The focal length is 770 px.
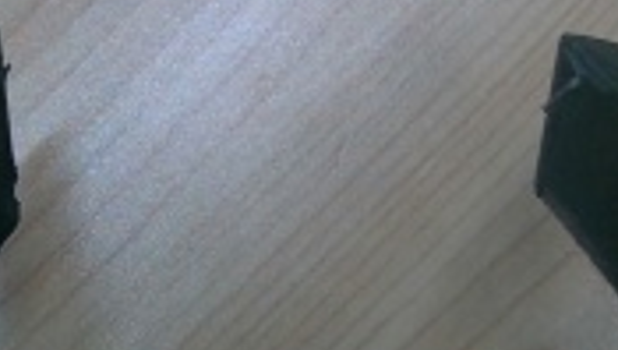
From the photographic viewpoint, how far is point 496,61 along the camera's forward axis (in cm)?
13.1

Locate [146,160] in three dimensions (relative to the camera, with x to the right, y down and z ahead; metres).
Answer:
(-0.026, -0.002, 0.119)

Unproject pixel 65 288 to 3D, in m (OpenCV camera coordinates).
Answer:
(-0.036, 0.017, 0.113)

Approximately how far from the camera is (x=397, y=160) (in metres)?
0.125

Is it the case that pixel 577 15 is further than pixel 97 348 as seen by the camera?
Yes

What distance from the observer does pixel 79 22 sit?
0.122 metres

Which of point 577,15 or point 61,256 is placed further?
point 577,15

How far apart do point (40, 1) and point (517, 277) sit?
3.46 inches

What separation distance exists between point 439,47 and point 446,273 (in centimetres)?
3.7

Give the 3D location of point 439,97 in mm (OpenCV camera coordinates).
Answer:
(21, -13, 128)

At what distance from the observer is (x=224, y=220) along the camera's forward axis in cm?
11.9

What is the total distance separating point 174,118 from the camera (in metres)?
0.121

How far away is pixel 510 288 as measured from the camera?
124mm

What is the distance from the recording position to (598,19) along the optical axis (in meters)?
0.136

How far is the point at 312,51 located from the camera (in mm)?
127

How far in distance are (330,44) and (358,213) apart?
28mm

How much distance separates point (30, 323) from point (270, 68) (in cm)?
5.4

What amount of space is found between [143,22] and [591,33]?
7.7cm

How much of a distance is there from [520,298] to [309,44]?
0.169 feet

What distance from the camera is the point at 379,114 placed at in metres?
0.126
